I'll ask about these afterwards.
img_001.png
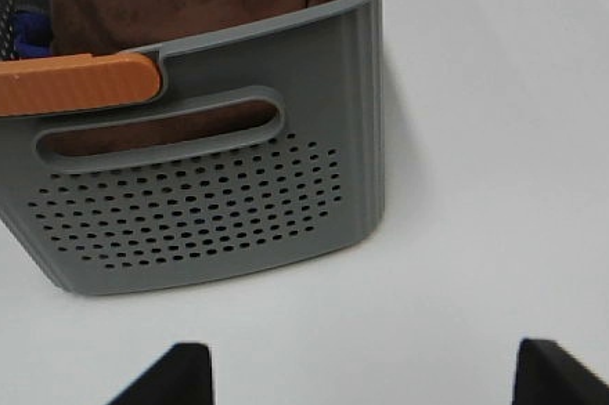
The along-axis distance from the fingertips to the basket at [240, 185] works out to 264 mm.
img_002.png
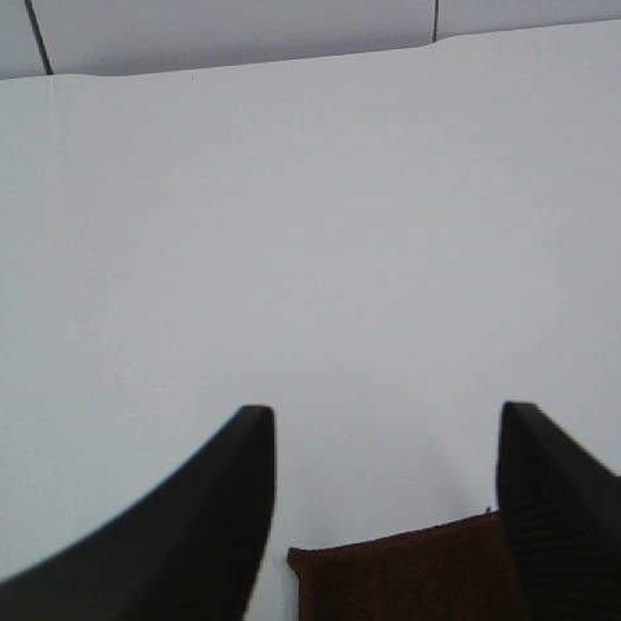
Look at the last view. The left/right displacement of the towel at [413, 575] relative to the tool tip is 12 mm to the right.
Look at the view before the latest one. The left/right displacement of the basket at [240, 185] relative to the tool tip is 64 mm to the left.
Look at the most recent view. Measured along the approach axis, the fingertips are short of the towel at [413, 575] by 76 mm.
